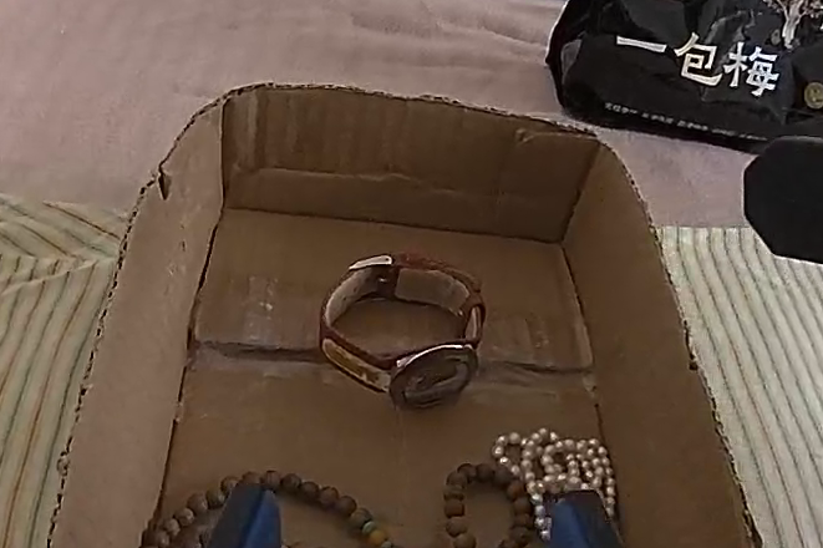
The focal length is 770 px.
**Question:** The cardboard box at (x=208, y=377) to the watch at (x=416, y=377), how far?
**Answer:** 74mm.

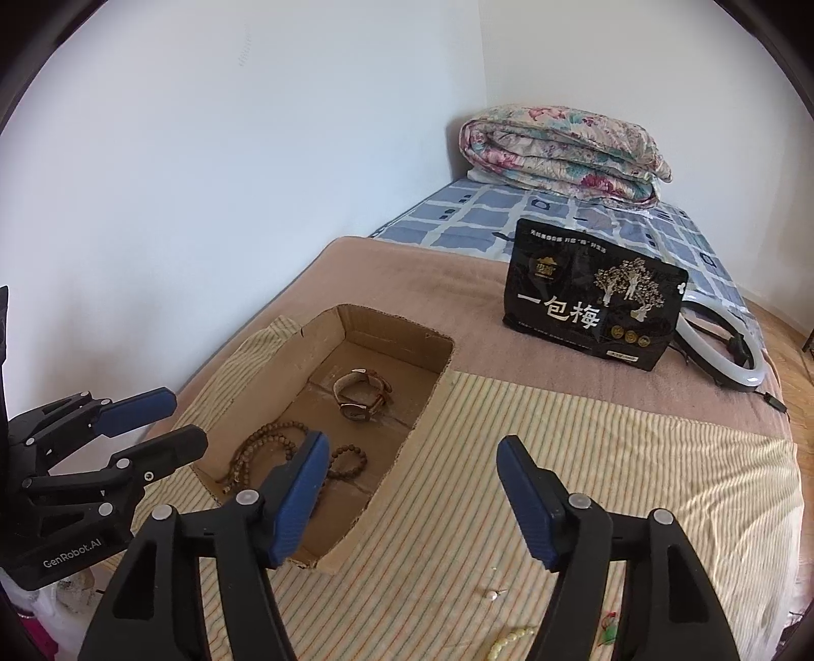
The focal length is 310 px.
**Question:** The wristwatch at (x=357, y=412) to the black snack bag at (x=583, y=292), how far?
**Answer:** 302mm.

